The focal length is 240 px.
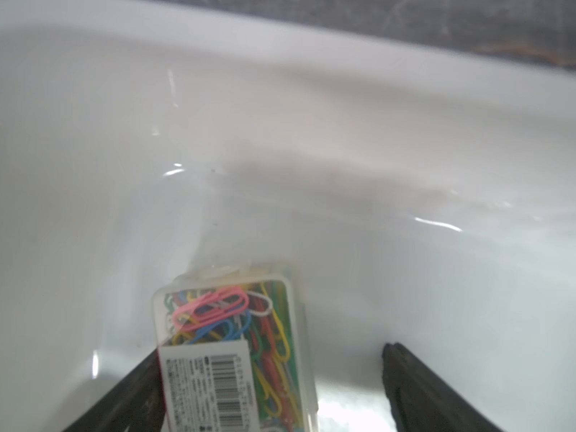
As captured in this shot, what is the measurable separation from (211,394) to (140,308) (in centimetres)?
5.1

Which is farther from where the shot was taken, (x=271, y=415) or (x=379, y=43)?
(x=379, y=43)

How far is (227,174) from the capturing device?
0.314 ft

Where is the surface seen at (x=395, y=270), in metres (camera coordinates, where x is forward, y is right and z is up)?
(0.097, 0.042, -0.020)

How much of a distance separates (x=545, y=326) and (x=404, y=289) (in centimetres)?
5.2

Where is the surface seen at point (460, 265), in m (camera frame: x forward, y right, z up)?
(0.095, 0.066, -0.018)

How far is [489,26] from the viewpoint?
96 millimetres

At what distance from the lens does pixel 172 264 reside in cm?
10.0

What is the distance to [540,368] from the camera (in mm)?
95

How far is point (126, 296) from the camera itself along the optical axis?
100mm

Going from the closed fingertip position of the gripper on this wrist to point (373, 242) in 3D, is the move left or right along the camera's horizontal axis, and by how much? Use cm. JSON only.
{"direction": "right", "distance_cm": 3.8}

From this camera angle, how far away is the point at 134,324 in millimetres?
100

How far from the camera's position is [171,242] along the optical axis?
0.326 feet

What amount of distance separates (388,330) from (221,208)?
0.081 metres

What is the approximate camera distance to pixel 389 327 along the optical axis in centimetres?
9.8

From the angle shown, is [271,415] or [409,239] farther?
[409,239]

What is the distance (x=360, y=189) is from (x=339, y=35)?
0.059m

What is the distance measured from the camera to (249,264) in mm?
99

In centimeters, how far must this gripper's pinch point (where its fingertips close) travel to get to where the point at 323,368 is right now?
2.1

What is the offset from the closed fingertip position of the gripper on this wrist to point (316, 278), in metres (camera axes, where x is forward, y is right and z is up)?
(0.004, 0.015, 0.028)

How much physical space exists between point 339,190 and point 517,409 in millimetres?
104

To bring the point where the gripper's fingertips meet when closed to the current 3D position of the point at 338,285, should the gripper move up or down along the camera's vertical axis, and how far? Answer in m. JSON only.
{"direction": "up", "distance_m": 0.025}

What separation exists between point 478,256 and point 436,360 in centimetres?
4.1

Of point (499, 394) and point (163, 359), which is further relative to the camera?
point (499, 394)

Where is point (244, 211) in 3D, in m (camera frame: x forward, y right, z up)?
(0.098, -0.018, 0.001)
